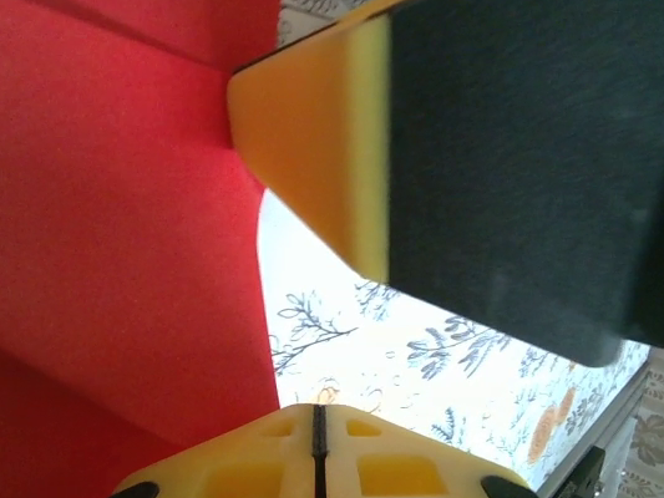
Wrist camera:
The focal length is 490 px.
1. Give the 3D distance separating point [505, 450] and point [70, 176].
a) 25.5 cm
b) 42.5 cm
a
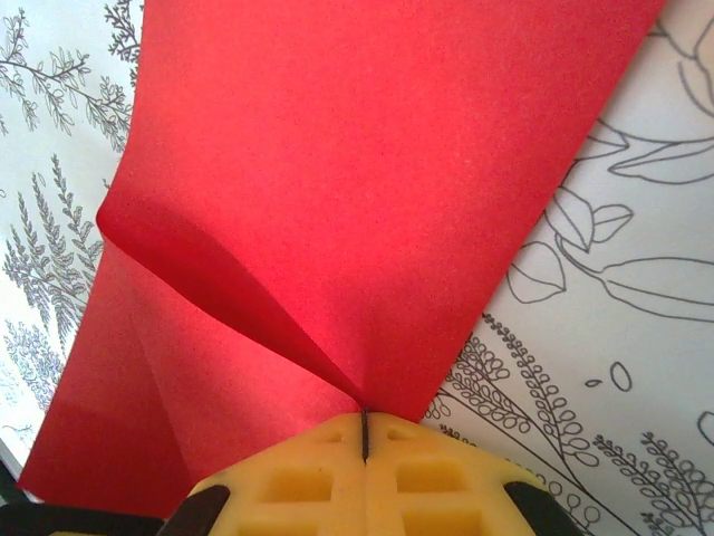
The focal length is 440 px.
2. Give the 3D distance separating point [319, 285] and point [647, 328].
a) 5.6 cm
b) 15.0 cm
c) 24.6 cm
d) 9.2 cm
a
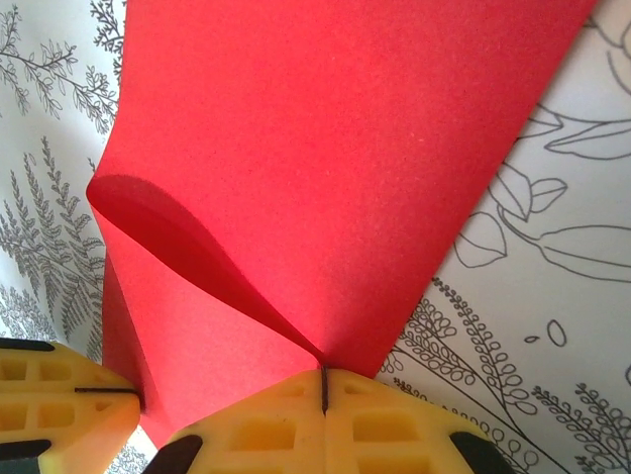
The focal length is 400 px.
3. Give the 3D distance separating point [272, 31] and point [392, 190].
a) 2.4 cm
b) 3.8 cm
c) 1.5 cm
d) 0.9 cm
b
